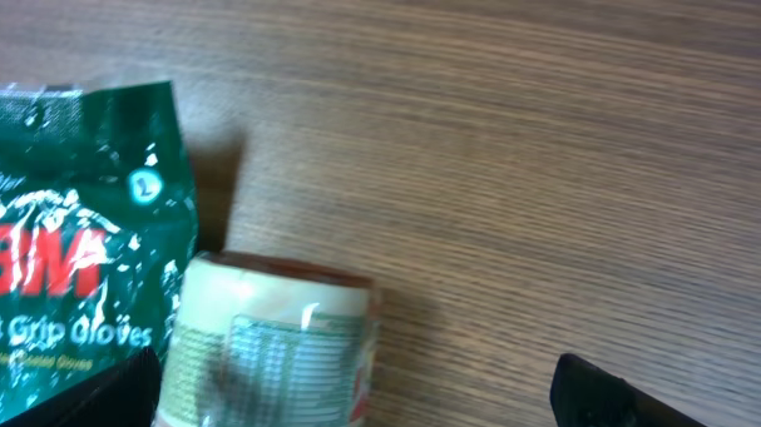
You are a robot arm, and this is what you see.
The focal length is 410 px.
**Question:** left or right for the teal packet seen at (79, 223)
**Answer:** Confirmed: left.

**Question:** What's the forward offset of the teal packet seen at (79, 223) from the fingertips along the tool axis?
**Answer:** I'd say 8.7 cm.

